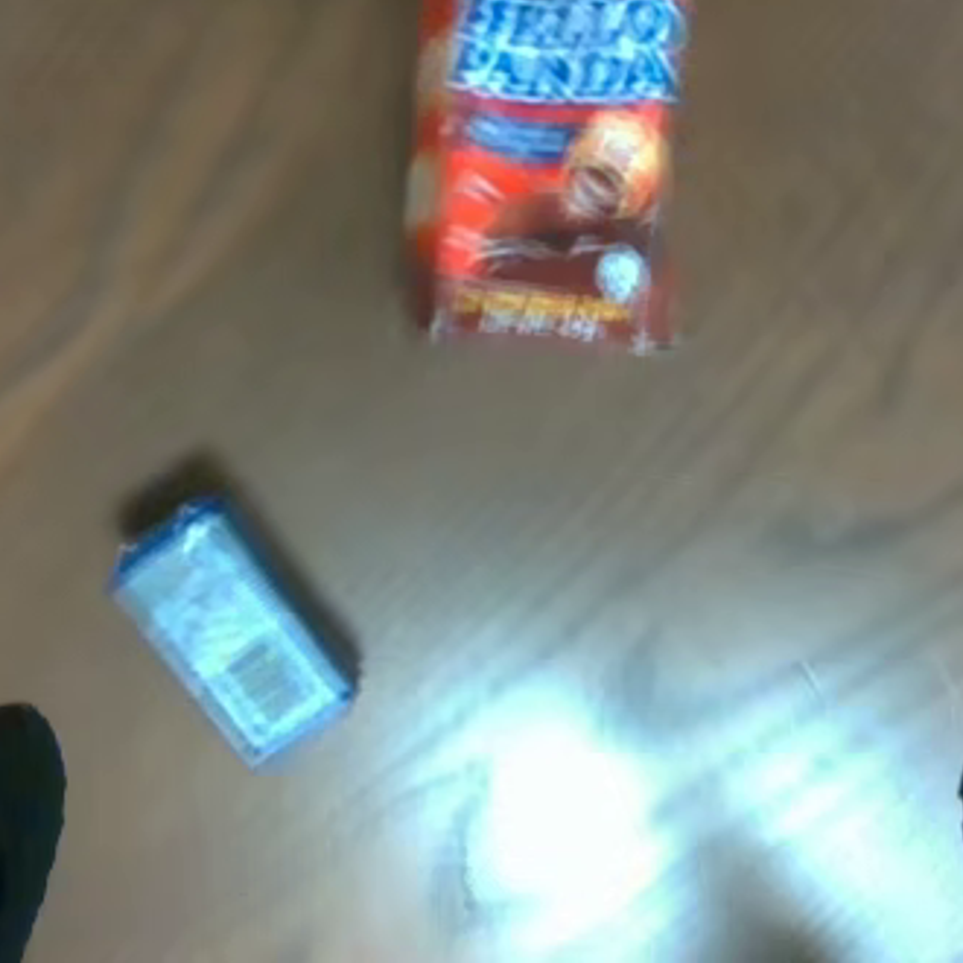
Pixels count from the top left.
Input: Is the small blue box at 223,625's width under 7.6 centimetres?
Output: Yes
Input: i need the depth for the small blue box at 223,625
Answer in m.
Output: 0.283 metres
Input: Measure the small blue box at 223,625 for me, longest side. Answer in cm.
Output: 7.8 centimetres
